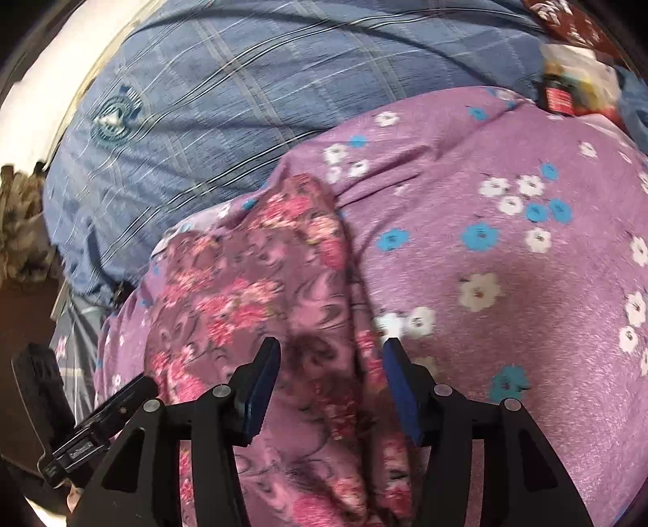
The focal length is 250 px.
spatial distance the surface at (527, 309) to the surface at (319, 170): 8.3 inches
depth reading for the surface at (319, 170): 9.0 inches
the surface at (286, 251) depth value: 6.9 inches
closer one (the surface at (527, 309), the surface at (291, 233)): the surface at (527, 309)
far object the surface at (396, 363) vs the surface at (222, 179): the surface at (222, 179)
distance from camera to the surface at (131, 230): 13.9 inches
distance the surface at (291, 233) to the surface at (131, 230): 15.2 inches
